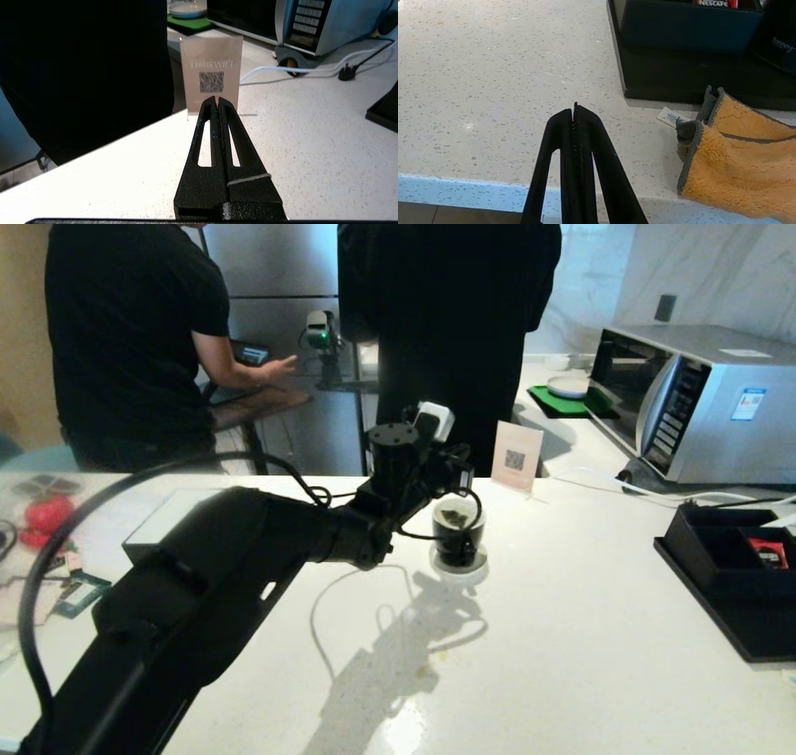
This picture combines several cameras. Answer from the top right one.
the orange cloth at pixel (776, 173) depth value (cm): 28
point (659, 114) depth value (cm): 35
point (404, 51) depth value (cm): 37
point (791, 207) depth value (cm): 27
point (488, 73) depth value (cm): 36
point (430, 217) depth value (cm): 103
